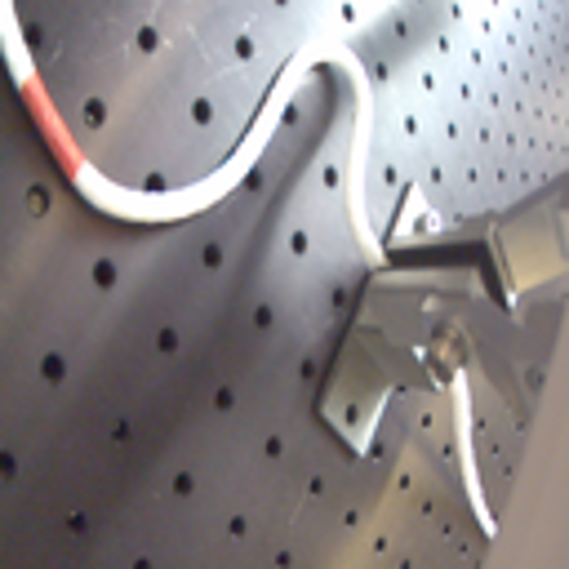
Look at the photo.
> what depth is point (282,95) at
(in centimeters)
15.1 cm
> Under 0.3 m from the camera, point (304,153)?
Yes
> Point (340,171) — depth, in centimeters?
17.9 cm
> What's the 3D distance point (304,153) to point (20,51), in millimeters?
101 mm
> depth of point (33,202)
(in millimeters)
128 mm
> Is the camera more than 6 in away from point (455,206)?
Yes
